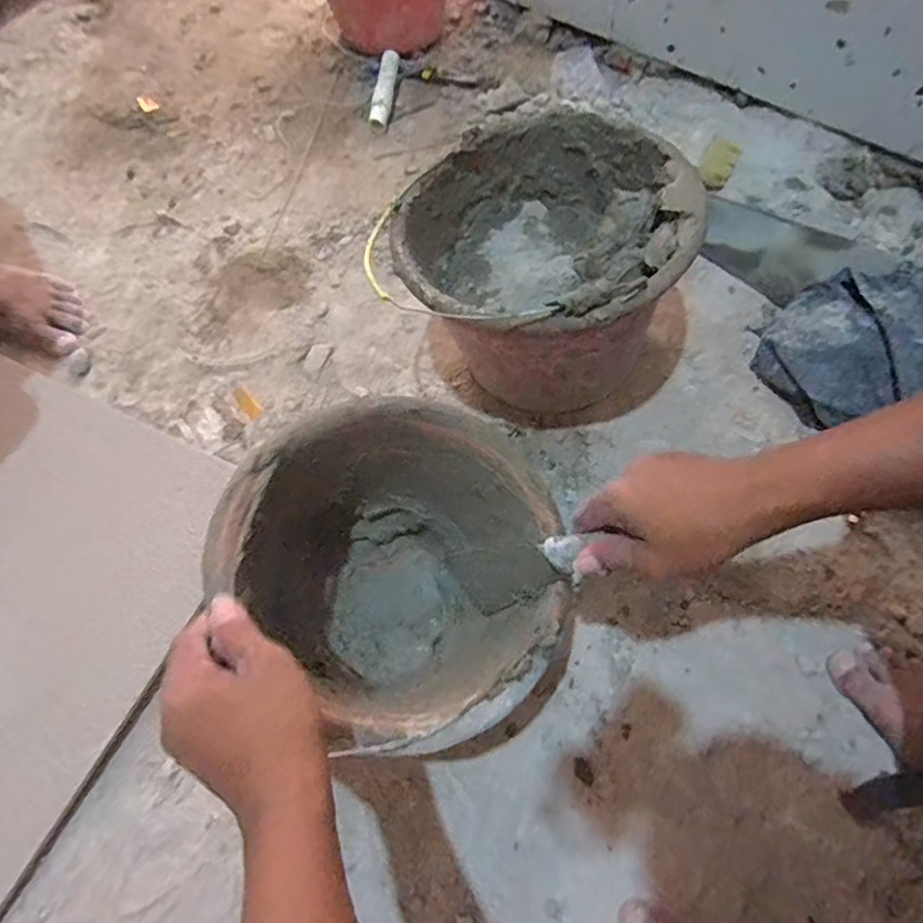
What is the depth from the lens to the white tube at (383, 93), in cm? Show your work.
Opposite edges: (393, 49), (377, 127)
Real span parallel to the image plane ≈ 12.0 cm
Span in the image = √((393 − 377)² + (127 − 49)²) = 80 px
Focal length ≈ 600 px
Depth = focal length × real span ÷ span in the image = 600 × 12.0 ÷ 80 = 90.0 cm
